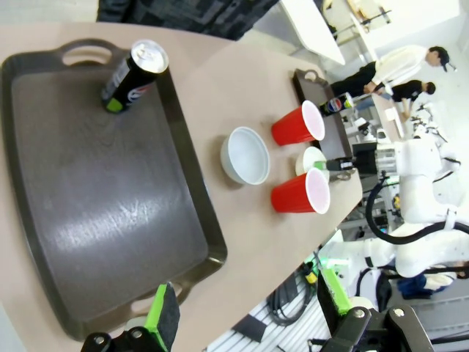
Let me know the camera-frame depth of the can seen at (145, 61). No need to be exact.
30cm
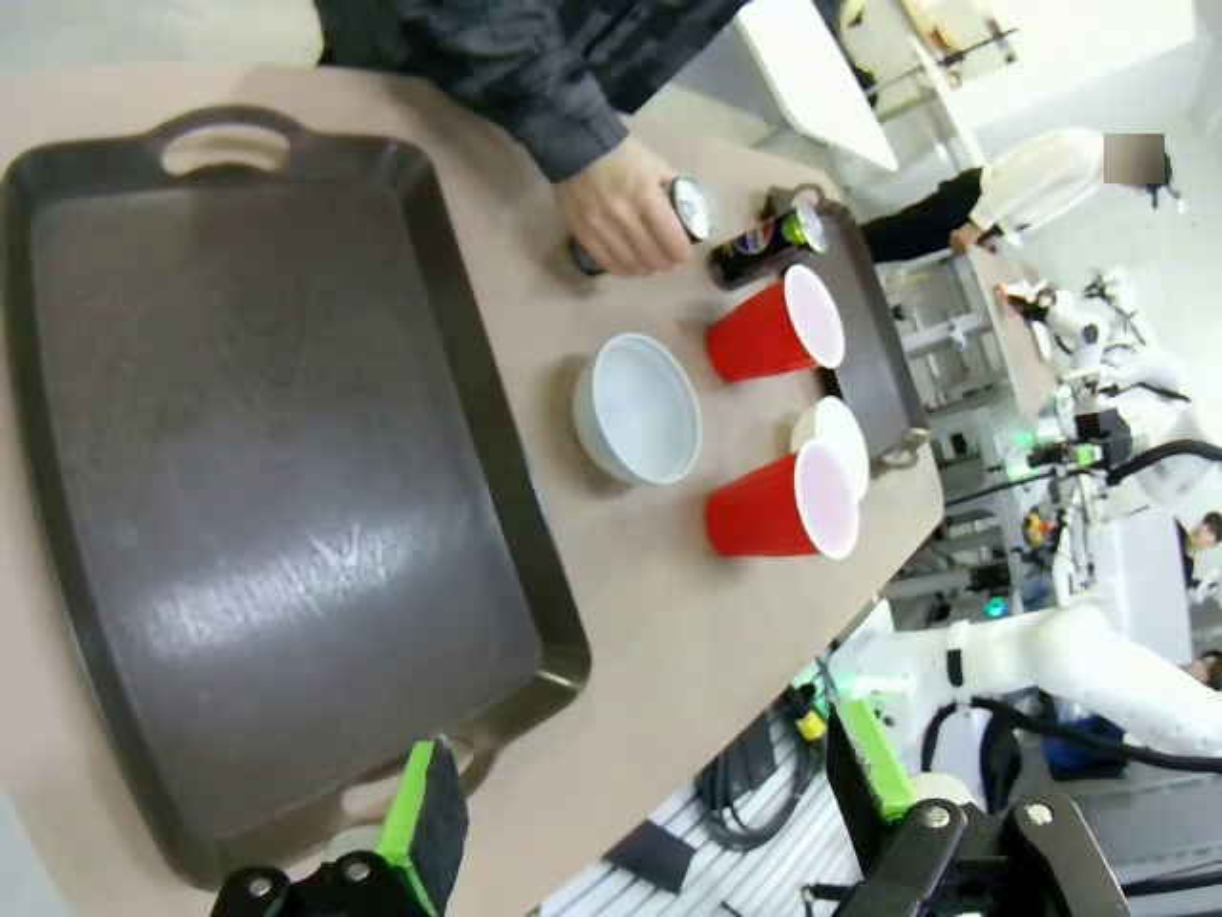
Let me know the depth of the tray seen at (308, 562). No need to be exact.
36cm
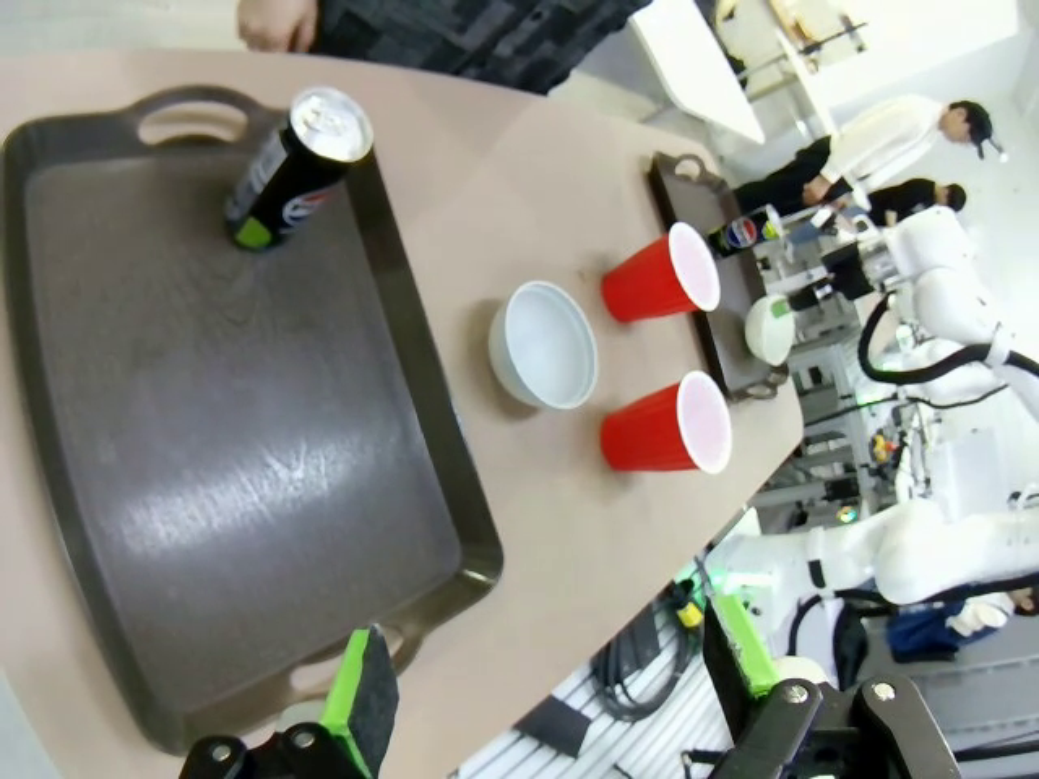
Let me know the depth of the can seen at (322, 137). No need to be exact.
30cm
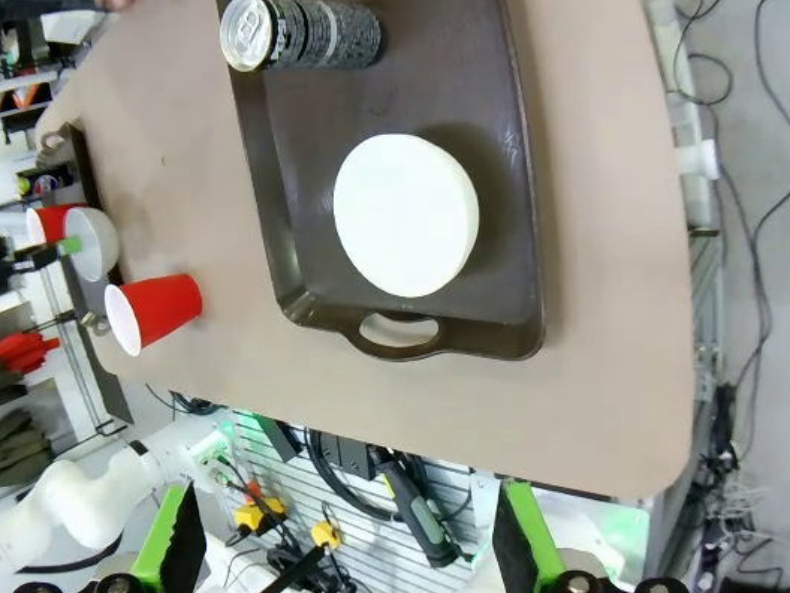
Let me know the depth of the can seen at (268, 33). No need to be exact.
29cm
